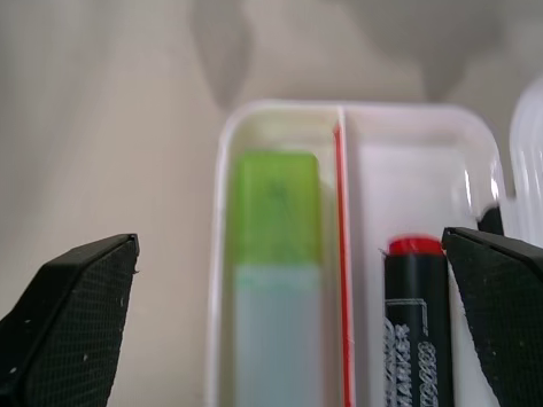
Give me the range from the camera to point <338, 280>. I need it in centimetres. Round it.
14 centimeters
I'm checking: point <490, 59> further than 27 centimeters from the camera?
No
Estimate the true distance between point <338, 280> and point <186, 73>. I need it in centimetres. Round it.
9 centimeters
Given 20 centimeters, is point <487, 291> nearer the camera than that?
Yes
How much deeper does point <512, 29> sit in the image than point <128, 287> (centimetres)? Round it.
8 centimeters
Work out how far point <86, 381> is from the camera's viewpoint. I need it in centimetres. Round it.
7 centimeters
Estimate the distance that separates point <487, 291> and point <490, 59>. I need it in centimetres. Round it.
11 centimeters
